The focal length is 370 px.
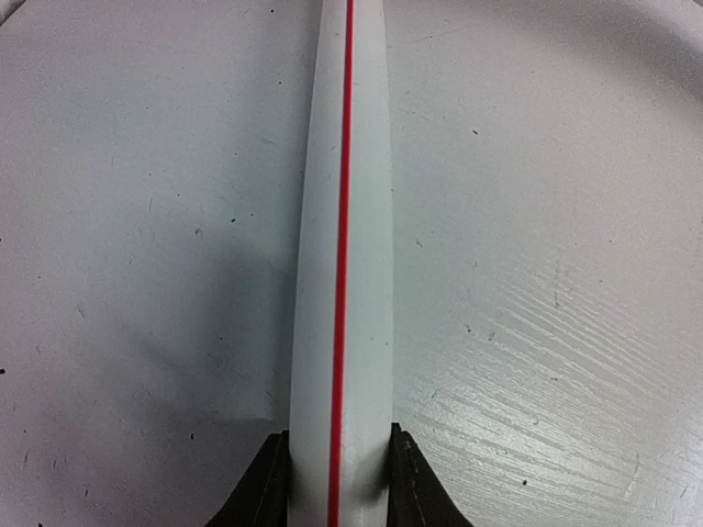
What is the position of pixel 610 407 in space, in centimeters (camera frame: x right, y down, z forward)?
(8.7, 4.9, 9.3)

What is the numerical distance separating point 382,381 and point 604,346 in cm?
7.5

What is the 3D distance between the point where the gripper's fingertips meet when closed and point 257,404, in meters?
0.03

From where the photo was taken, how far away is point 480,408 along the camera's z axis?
0.10 metres

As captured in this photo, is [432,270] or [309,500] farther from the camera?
[432,270]

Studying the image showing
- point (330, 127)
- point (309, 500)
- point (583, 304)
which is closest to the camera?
point (309, 500)

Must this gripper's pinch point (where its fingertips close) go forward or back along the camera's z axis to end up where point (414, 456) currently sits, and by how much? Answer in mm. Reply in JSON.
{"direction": "back", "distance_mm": 17}

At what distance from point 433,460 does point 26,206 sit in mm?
197

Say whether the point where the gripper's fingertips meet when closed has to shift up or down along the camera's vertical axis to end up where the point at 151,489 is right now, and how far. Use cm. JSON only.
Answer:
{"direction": "down", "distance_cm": 2.3}

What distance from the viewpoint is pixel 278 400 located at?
10.2cm

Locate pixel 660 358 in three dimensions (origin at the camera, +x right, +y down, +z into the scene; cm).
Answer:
(11.3, 3.6, 9.6)

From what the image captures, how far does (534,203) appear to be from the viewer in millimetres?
117

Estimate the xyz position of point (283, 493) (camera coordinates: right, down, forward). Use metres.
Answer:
(-0.012, 0.051, 0.069)

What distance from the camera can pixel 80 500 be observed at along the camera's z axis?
0.300 feet

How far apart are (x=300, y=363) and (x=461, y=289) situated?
0.05 metres

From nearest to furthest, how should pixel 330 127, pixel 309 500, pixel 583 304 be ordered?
pixel 309 500
pixel 583 304
pixel 330 127

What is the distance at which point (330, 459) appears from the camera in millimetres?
88

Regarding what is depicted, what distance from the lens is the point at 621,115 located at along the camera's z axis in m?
0.13

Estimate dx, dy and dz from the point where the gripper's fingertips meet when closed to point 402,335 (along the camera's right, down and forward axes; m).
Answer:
(0.017, -0.029, 0.012)

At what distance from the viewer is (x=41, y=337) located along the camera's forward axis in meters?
0.11

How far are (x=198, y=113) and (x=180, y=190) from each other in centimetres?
3.7

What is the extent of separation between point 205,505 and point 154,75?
18.1cm

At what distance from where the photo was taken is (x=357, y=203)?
0.12m

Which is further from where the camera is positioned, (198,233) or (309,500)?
(198,233)

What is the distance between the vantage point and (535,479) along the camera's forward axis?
3.49 inches

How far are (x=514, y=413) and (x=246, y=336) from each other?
8.4 centimetres
